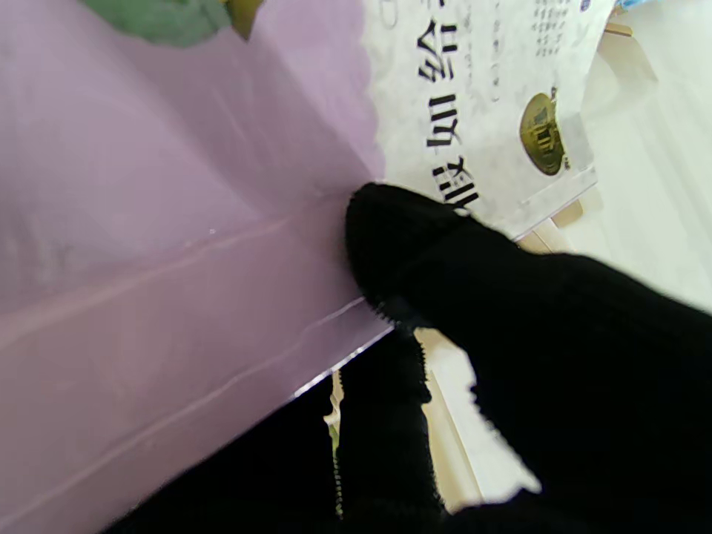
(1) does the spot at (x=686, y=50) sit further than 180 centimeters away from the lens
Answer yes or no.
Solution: No.
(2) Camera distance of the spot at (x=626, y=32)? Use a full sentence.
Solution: Measured from the camera, the spot at (x=626, y=32) is 79 centimeters away.
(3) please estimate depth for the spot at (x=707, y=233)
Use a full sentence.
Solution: The spot at (x=707, y=233) appears at a camera distance of 77 centimeters.
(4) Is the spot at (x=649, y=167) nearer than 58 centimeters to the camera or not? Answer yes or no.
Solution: No.
